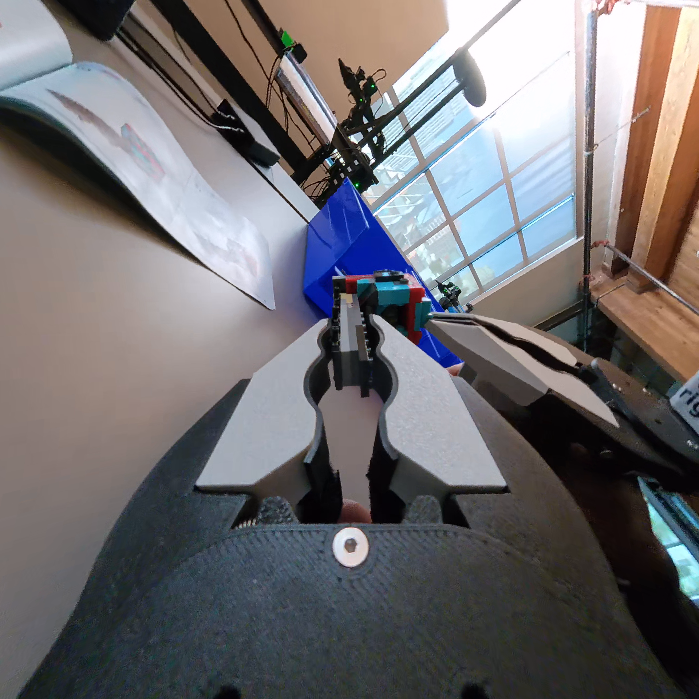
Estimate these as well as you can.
Which is at a greater distance from the camera, the surface at (486, 131) or the surface at (584, 216)?
A: the surface at (584, 216)
B: the surface at (486, 131)
-> A
Guess how far the surface at (61, 12) is from the lens.
A: 0.12 metres
B: 0.24 metres
C: 0.03 metres
D: 0.06 metres
-> B
How far back from the lens is the surface at (446, 120)?
A: 5.13 metres
B: 1.32 metres
C: 2.60 metres
-> C
Which is nearer to us in this shot, the surface at (559, 216) or the surface at (613, 135)?
A: the surface at (559, 216)
B: the surface at (613, 135)
-> B
Find the distance between the surface at (180, 3) and the camera.
A: 3.82 metres
B: 2.35 metres
C: 1.44 metres
D: 6.23 metres
-> C
